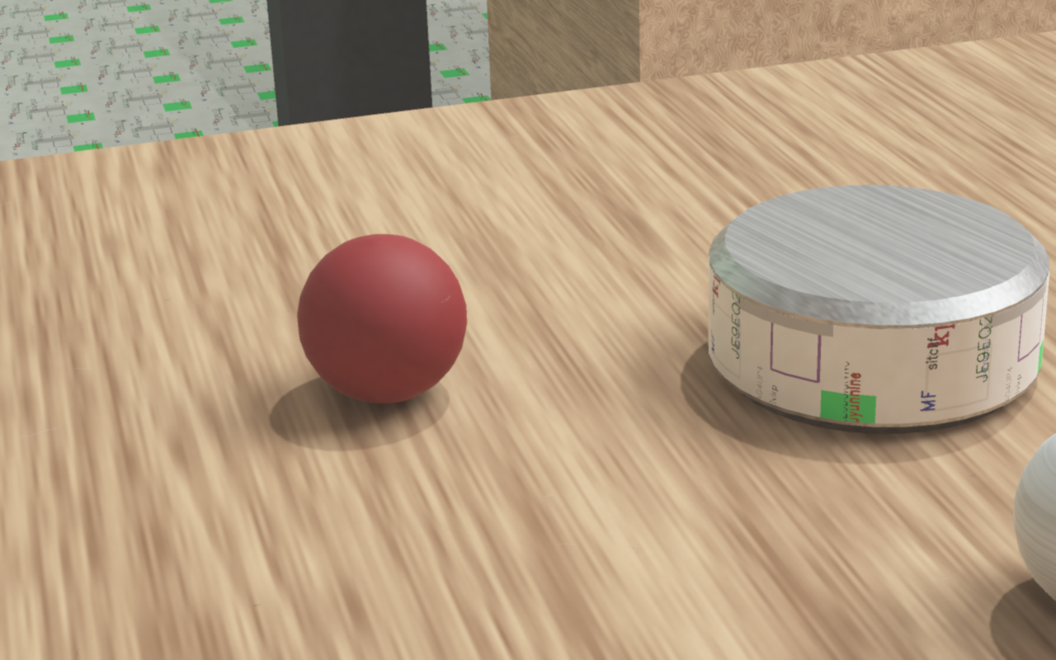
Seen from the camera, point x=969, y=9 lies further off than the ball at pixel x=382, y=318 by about 159 cm.
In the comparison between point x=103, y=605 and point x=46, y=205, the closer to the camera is point x=103, y=605.
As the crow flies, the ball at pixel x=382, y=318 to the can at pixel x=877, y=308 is 12 cm.
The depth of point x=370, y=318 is 47 cm.
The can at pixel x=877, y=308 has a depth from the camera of 46 cm.
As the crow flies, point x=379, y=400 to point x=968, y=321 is 14 cm.
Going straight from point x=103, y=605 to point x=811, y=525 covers 16 cm.
